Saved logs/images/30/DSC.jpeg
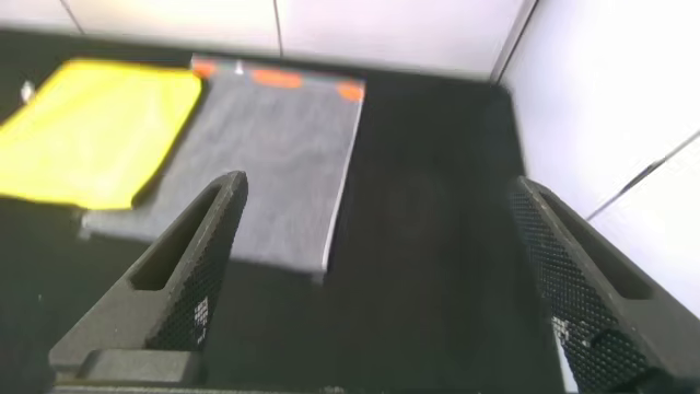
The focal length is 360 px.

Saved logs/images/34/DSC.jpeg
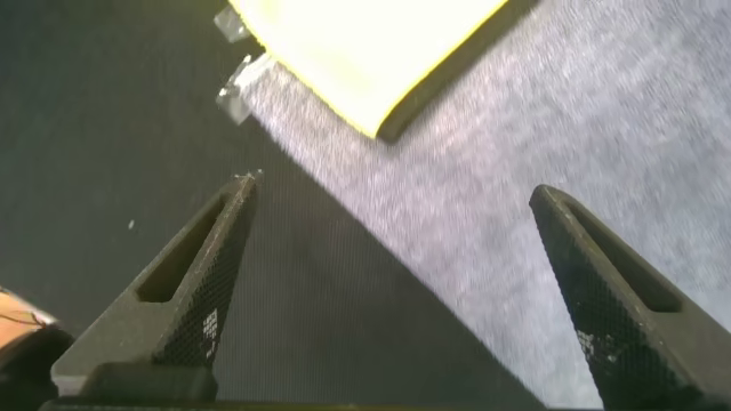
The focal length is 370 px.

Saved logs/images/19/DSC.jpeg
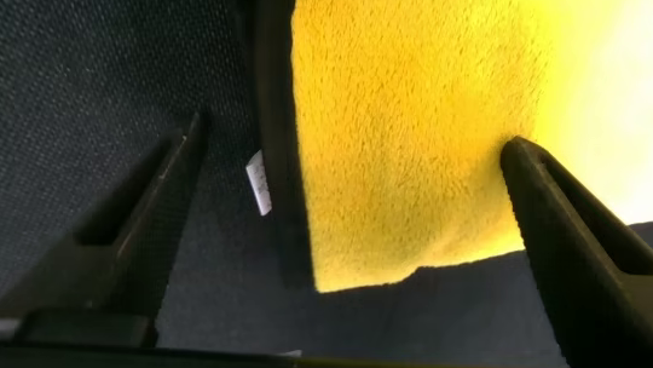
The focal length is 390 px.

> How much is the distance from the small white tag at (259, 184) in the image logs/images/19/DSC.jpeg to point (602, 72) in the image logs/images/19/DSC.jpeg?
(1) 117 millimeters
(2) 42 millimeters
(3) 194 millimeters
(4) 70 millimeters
(1)
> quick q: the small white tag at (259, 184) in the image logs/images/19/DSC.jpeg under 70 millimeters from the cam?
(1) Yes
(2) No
(2)
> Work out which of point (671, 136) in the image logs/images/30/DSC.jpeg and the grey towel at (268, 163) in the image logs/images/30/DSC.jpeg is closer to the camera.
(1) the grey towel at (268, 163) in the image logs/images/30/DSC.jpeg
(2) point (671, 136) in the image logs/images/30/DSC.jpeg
(2)
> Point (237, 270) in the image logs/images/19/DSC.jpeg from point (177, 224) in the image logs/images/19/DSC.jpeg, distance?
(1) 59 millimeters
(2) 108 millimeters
(1)
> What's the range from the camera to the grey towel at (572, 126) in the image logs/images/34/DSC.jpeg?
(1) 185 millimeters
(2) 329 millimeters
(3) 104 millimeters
(1)
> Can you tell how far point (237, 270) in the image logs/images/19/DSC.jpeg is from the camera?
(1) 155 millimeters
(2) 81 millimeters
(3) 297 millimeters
(1)
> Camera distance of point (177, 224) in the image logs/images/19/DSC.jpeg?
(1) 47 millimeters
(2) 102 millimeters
(2)
